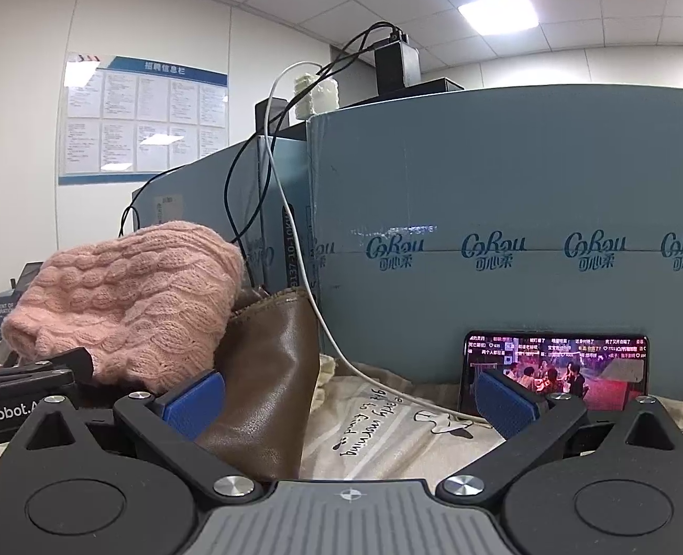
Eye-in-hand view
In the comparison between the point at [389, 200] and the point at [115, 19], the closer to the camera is the point at [389, 200].
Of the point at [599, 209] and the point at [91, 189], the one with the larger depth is the point at [91, 189].
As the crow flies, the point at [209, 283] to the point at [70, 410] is twenty centimetres.
